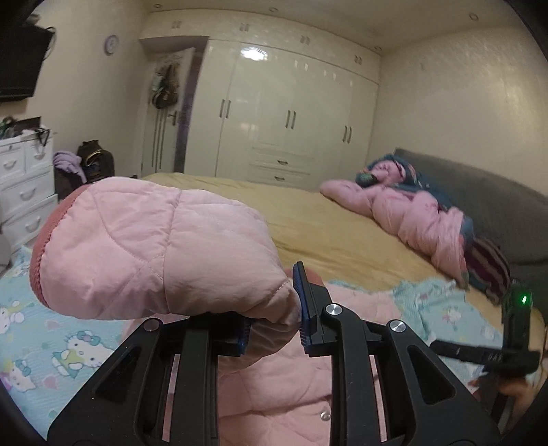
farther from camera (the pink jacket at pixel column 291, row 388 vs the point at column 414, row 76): the point at column 414, row 76
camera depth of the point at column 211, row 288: 2.7 inches
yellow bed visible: yes
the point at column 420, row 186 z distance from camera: 50.1 inches
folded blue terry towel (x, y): not visible
